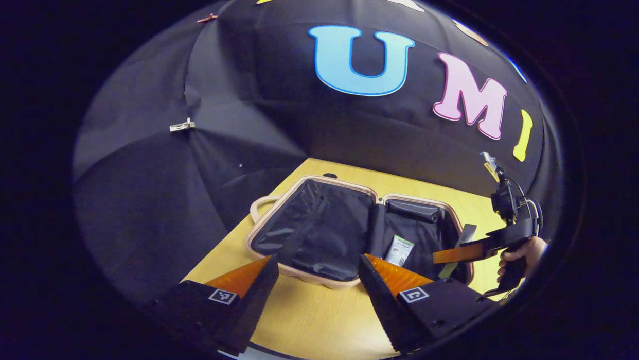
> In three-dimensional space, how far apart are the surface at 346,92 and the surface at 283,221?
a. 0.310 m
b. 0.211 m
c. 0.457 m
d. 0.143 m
c
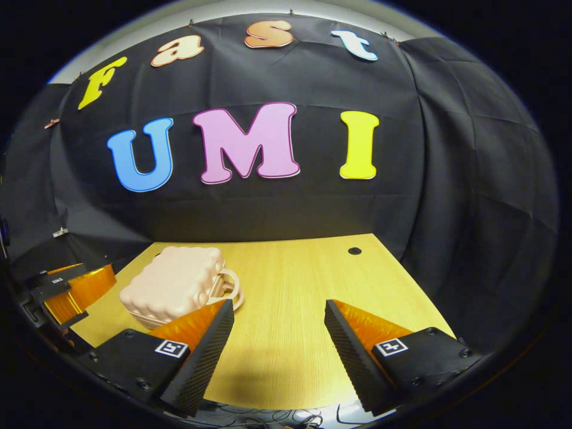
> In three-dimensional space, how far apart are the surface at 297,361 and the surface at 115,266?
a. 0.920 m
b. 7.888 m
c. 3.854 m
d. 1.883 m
a
